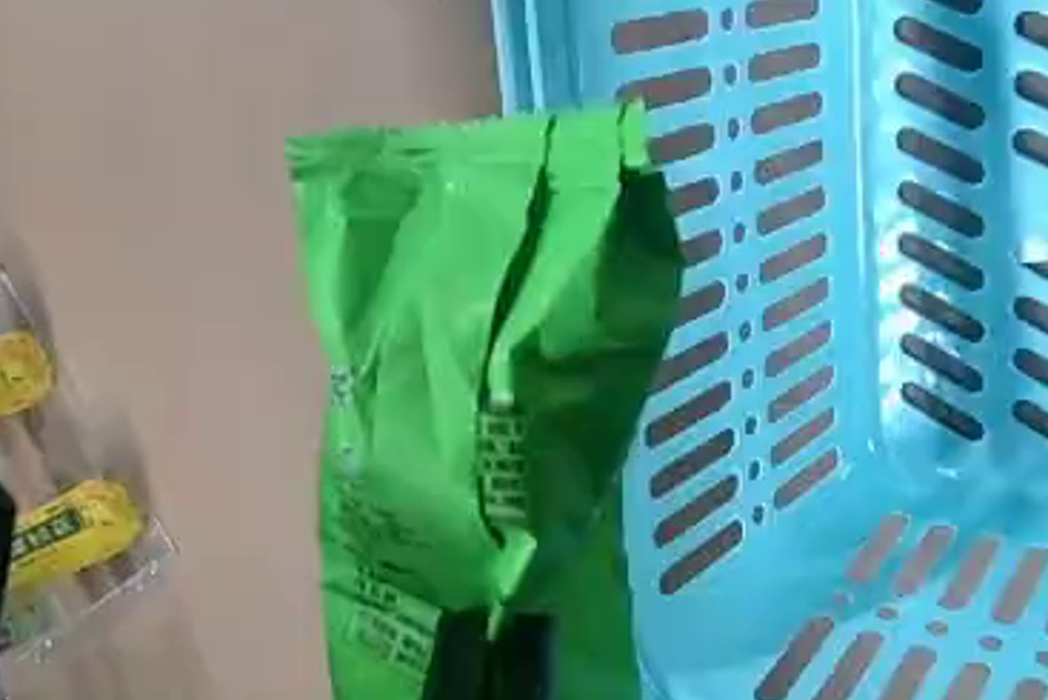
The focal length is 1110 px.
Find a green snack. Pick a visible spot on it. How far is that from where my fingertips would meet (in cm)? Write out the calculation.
Where the fingertips would meet: pixel (503, 666), depth ≈ 15.6 cm
Green snack: pixel (492, 261), depth ≈ 14.2 cm
Forward = object depth − fingertip depth = 14.2 − 15.6 = -1.4 cm
Right of the fingertips ≈ -0.1 cm
Down from the fingertips ≈ -5.7 cm
Total distance = √(forward² + right² + down²) = √((-1.4)² + (-0.1)² + (-5.7)²) = 5.9 cm
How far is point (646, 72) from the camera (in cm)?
35.5
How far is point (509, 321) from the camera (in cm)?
14.0
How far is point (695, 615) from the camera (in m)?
0.40
